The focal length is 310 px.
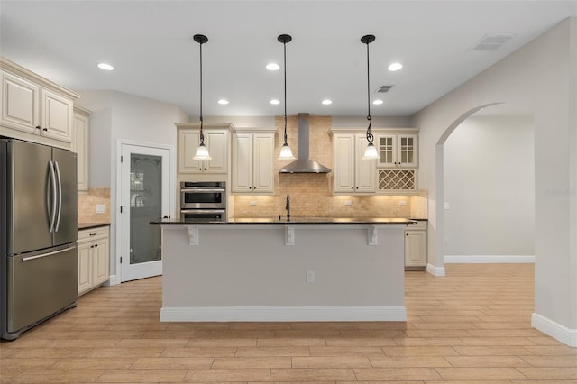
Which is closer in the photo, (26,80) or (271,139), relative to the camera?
(26,80)

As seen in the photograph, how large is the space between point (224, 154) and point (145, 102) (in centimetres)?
153

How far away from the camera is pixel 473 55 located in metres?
3.61

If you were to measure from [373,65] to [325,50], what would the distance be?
76cm

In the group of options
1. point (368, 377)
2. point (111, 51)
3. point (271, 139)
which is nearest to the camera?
point (368, 377)

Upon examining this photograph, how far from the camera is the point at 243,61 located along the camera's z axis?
3.79 metres

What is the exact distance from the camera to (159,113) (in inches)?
211

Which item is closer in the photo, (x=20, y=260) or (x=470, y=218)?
(x=20, y=260)

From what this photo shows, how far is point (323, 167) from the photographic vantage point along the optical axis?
5.63m

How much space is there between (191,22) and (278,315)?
3.05 metres

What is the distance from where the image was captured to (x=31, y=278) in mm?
3051

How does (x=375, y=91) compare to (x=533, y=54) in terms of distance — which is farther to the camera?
(x=375, y=91)

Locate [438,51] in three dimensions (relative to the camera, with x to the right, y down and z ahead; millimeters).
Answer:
(1694, -1582, 3531)

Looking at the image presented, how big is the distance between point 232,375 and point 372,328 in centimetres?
151

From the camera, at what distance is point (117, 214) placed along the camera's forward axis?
15.8 feet

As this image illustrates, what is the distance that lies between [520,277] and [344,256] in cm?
382

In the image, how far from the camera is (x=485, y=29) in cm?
305

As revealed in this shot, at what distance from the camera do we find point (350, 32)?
3104 mm

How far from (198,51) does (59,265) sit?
281cm

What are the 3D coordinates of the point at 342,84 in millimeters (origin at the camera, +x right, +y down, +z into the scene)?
(777, -1561, 4535)

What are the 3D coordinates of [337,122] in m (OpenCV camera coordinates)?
(0.99, -1.41, 6.30)

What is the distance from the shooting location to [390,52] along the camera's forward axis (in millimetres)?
3557

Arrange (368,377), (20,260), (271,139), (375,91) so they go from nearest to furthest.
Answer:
(368,377) → (20,260) → (375,91) → (271,139)
